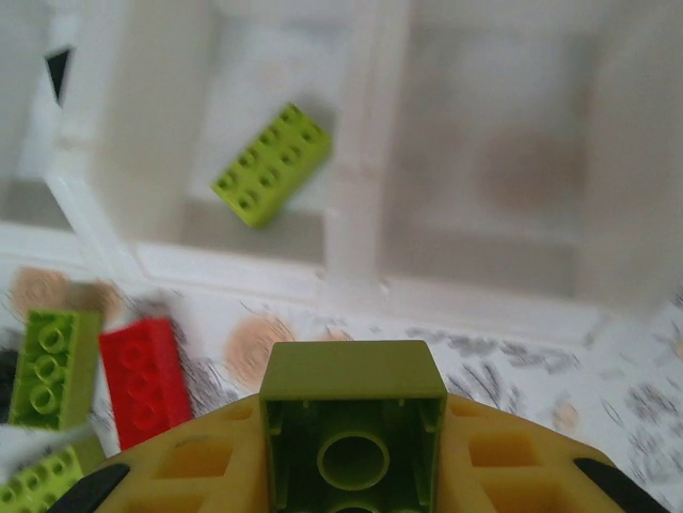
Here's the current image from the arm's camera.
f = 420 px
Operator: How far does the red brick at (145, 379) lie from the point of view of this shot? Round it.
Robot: About 9 inches.
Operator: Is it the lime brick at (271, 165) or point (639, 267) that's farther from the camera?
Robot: The lime brick at (271, 165).
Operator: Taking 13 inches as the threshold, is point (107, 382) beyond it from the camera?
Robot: Nope.
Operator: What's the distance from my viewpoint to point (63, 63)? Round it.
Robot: About 9 inches.
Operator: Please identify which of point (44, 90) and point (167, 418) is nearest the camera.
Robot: Point (167, 418).
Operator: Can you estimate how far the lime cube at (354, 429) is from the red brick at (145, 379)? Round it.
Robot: About 7 inches.
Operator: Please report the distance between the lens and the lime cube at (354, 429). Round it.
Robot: About 3 inches.
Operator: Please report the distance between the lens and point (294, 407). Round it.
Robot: About 3 inches.
